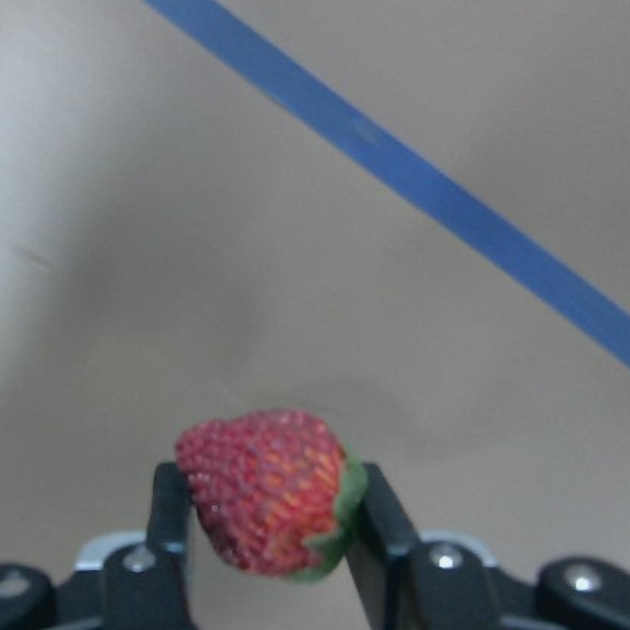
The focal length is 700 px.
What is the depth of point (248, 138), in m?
0.17
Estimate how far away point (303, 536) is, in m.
0.13
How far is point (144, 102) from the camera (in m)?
0.17
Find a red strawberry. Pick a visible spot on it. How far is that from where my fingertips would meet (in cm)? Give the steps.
Where the fingertips would meet: at (271, 511), depth ≈ 15.9 cm
Red strawberry: at (276, 486), depth ≈ 13.2 cm
Ahead = object depth − fingertip depth = 13.2 − 15.9 = -2.7 cm
Right of the fingertips ≈ -0.1 cm
Down from the fingertips ≈ -1.1 cm
Distance = √(ahead² + right² + down²) = √((-2.7)² + (-0.1)² + (-1.1)²) = 2.9 cm
